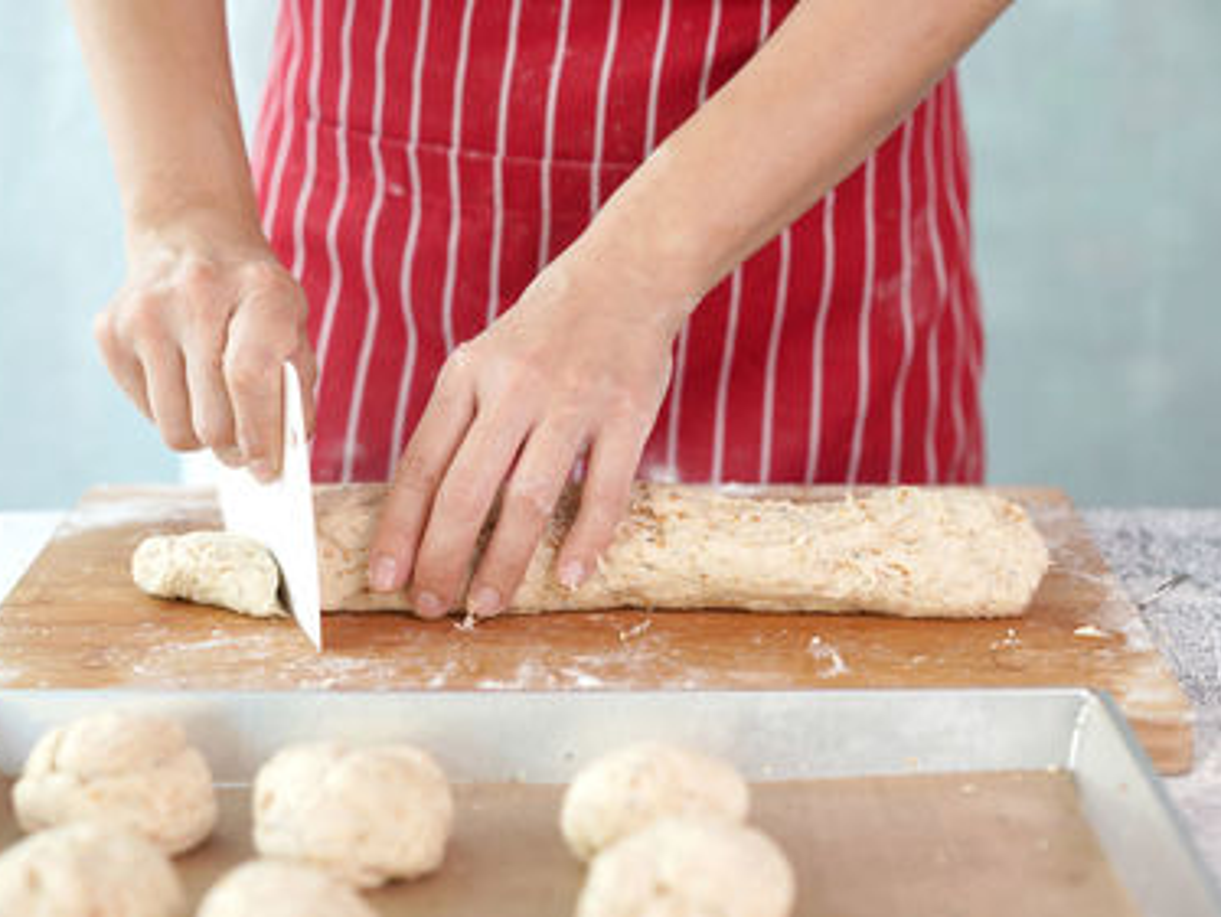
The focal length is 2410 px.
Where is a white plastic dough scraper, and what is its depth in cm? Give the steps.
Location: (282, 513)
Edges: (285, 363), (318, 647)
Span in the image = √((318 - 285)² + (647 - 363)²) = 286 px
Actual span ≈ 10.3 cm
Distance from the camera = focal length × actual span / span in the image = 2410 × 10.3 / 286 = 86.8 cm
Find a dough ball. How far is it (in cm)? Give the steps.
Location: (354, 810)
Edges: (256, 797), (452, 820)
Span in the image = √((452 - 256)² + (820 - 797)²) = 197 px
Actual span ≈ 5.9 cm
Distance from the camera = focal length × actual span / span in the image = 2410 × 5.9 / 197 = 72.2 cm
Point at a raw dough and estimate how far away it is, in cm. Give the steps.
Location: (749, 556)
Edges: (324, 549), (1043, 556)
Span in the image = √((1043 - 324)² + (556 - 549)²) = 719 px
Actual span ≈ 26.5 cm
Distance from the camera = focal length × actual span / span in the image = 2410 × 26.5 / 719 = 88.8 cm
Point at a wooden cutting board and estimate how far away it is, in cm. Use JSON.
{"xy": [556, 654], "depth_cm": 85.8}
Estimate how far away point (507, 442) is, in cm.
86.6
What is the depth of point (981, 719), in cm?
76.9
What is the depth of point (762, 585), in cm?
88.4
